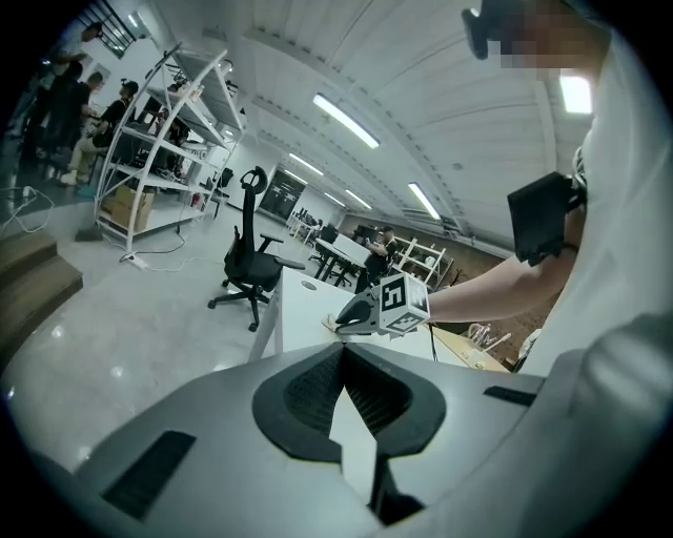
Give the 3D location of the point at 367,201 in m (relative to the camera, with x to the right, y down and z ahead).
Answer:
(0.997, -2.391, 5.497)

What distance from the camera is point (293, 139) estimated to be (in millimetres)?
3850

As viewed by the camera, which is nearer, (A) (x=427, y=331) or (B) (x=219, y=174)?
(A) (x=427, y=331)

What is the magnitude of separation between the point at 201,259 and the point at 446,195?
13.938ft

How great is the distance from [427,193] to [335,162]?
2.75m

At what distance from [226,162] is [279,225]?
339.9 centimetres

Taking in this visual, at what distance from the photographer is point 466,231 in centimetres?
342.9

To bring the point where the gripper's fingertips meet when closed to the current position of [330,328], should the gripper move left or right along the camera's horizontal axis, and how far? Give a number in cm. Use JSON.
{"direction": "left", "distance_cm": 2.9}

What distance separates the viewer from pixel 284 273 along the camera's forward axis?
0.50m

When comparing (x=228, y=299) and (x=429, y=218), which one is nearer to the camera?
(x=228, y=299)

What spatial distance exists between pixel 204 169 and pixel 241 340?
13.944 feet

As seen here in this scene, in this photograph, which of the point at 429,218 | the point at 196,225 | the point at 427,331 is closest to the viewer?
the point at 427,331

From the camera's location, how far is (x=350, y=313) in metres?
0.35

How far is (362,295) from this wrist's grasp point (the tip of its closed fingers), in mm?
244

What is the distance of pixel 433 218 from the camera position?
3946 mm

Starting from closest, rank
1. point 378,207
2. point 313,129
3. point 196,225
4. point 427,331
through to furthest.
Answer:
point 427,331 → point 196,225 → point 313,129 → point 378,207

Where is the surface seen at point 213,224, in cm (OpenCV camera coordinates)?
(-268.4, -90.7, 281.3)

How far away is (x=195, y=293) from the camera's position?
1.10 metres

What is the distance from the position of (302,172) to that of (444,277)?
5.76 meters

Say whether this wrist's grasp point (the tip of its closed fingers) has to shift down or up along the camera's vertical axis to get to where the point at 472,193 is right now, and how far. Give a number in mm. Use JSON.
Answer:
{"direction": "up", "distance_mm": 1393}

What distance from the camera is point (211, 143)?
2.04 metres

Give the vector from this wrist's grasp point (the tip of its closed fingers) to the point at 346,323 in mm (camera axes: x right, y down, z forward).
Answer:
(7, 78, 249)

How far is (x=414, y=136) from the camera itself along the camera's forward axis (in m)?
1.91

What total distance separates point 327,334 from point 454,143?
2758 millimetres

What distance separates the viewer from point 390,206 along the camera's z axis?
5.22 m

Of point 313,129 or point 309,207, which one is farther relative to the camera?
point 309,207

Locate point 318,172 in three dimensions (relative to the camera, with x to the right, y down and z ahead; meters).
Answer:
(-0.771, -3.310, 5.089)
